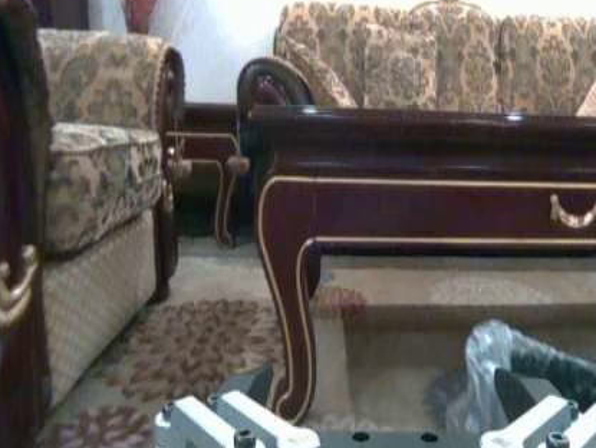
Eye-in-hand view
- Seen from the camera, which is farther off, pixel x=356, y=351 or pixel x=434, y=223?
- Pixel x=356, y=351.
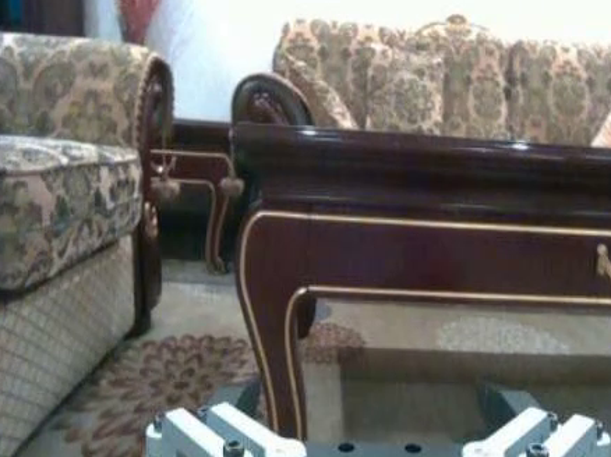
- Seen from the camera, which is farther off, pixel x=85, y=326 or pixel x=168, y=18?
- Pixel x=168, y=18.
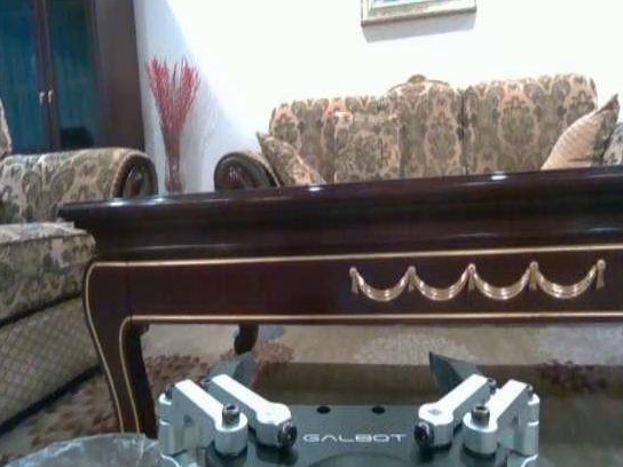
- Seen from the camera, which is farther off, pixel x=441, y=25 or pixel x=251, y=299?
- Pixel x=441, y=25.
